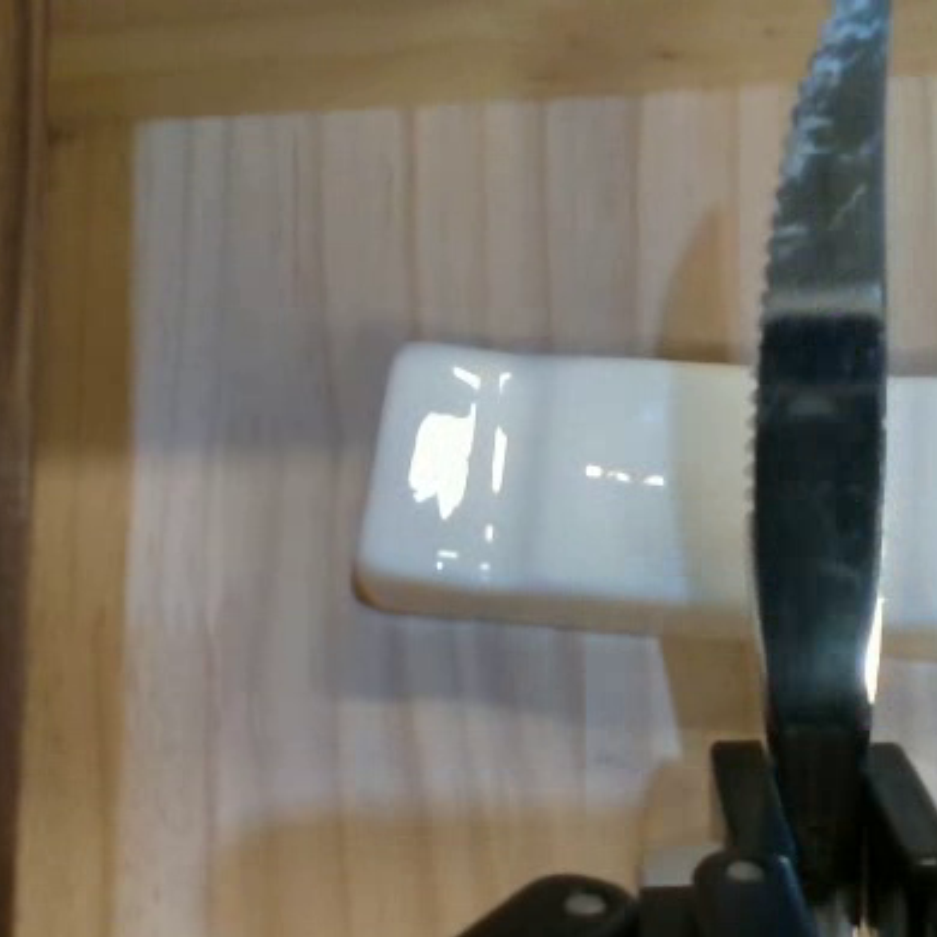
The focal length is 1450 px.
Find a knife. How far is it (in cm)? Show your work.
Position in the image: (818, 498)
Opposite edges: (756, 448), (883, 451)
Size in pixels = √((883 - 756)² + (451 - 448)²) = 127 px
Real size ≈ 1.4 cm
Depth = focal length × real size / size in pixels = 1450 × 1.4 / 127 = 16.0 cm
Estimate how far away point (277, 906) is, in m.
0.242
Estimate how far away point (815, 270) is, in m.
0.159
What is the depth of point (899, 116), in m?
0.256
